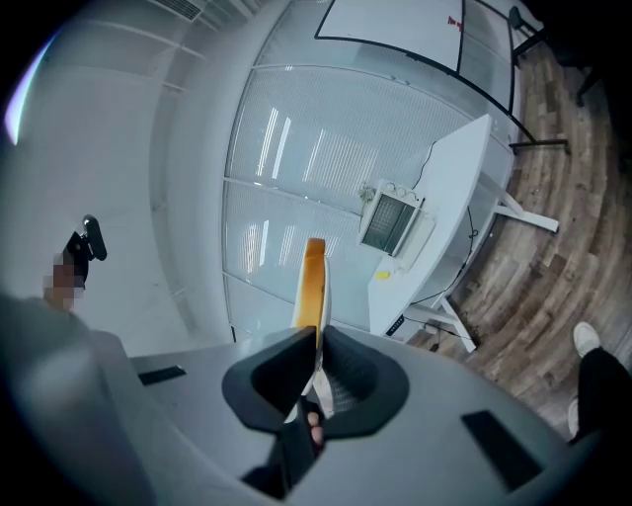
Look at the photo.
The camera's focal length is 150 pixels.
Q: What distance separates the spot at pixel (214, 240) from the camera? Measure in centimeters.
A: 153.9
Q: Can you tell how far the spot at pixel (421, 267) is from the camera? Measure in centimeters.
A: 56.7
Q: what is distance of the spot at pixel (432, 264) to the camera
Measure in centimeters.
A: 50.0
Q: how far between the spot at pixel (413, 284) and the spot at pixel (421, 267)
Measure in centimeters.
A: 8.1
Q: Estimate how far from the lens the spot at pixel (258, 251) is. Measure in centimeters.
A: 145.6
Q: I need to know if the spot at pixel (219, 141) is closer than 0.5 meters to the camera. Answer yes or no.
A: no
